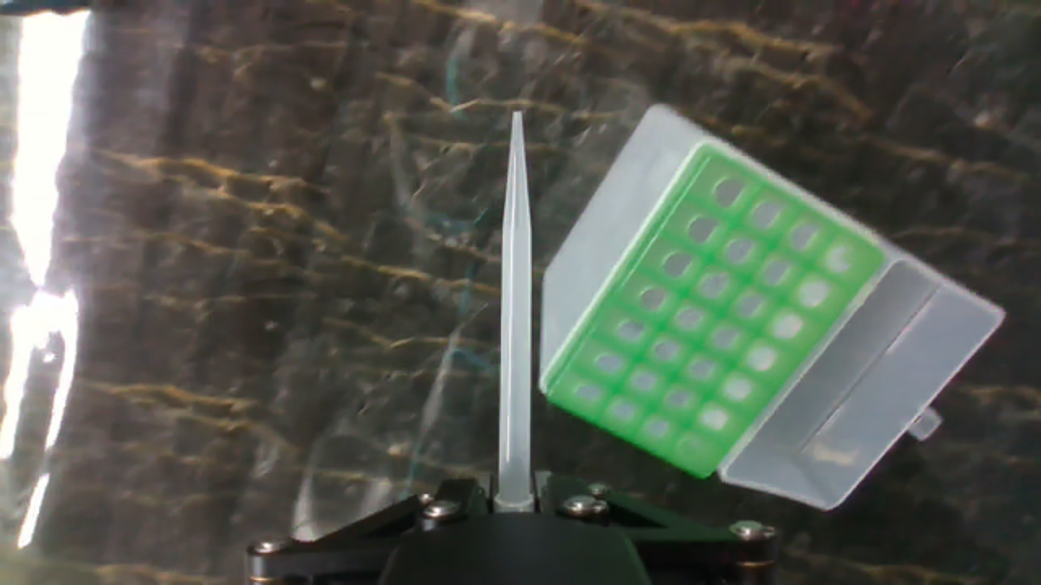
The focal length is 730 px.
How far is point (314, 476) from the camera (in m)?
0.480
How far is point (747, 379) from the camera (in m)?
0.303
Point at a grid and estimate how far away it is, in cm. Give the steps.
Position in the image: (745, 270)
Opposite edges: (632, 441), (797, 195)
Size in pixels = √((797 − 632)² + (441 − 195)²) = 296 px
Actual size ≈ 12.0 cm
Depth = focal length × actual size ÷ size in pixels = 730 × 12.0 ÷ 296 = 29.6 cm
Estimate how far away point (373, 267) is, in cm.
43.2
